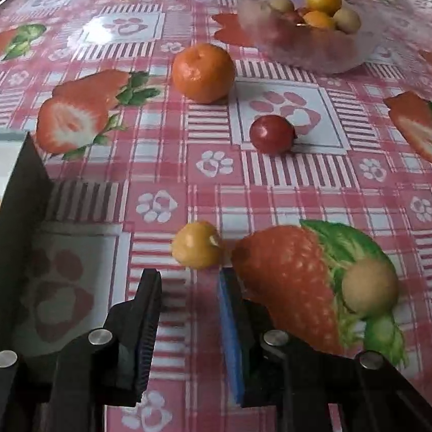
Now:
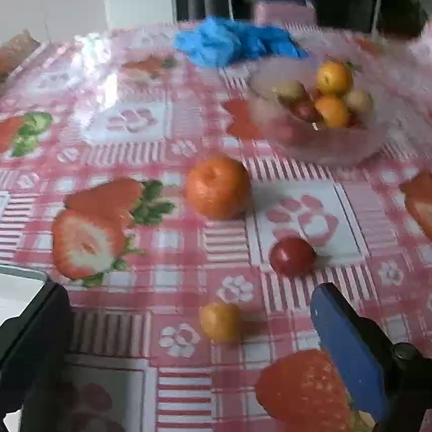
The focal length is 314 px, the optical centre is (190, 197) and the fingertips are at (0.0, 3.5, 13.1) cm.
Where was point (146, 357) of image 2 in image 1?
[121, 222]
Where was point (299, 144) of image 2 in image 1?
[283, 44]
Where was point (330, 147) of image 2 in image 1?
[314, 50]
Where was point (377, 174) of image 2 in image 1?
[362, 86]
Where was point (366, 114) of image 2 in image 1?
[352, 30]
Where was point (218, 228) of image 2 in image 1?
[201, 111]
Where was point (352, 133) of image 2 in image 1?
[337, 38]
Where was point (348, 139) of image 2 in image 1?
[333, 43]
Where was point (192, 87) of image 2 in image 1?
[184, 2]
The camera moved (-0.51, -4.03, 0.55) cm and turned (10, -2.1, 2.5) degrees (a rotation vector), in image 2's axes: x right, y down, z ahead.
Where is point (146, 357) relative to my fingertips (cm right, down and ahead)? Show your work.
In image 1: (121, 222)
Lens distortion: too large to triangulate
Depth by eye ≈ 14.1 cm
Right of the camera ≈ -2.2 cm
Down from the camera ≈ 7.9 cm
Offset = (right, down, depth) - fingertips = (-2.2, 7.9, 14.1) - (0.0, 3.5, 13.1) = (-2.2, 4.4, 1.0) cm
If I closed now, would that point be between the fingertips? no
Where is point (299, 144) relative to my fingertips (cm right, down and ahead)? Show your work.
In image 1: (283, 44)
Lens distortion: too large to triangulate
Depth by eye ≈ 21.4 cm
Right of the camera ≈ 7.8 cm
Down from the camera ≈ -3.8 cm
Offset = (right, down, depth) - fingertips = (7.8, -3.8, 21.4) - (0.0, 3.5, 13.1) = (7.8, -7.3, 8.3) cm
If I closed now, would that point be between the fingertips? no
